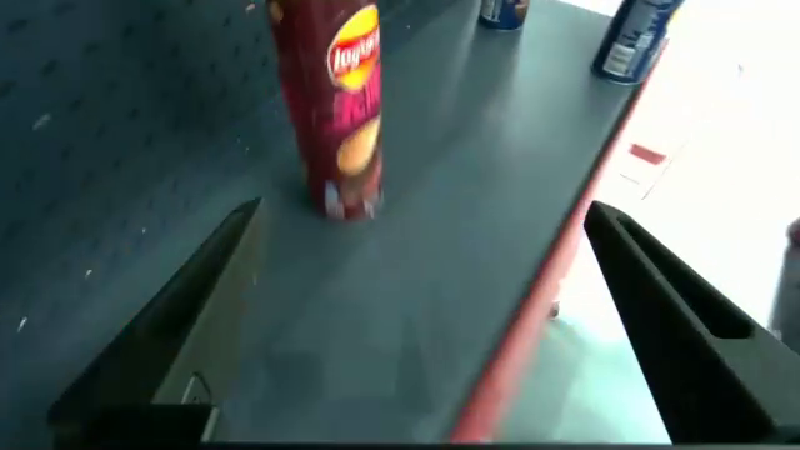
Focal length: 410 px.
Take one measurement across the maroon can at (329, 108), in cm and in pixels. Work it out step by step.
Actual size ≈ 6.1 cm
Edges: (290, 110), (380, 106)
Size in pixels = √((380 − 290)² + (110 − 106)²) = 90 px
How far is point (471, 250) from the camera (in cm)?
35.2
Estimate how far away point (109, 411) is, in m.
0.063
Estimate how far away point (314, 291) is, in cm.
33.0
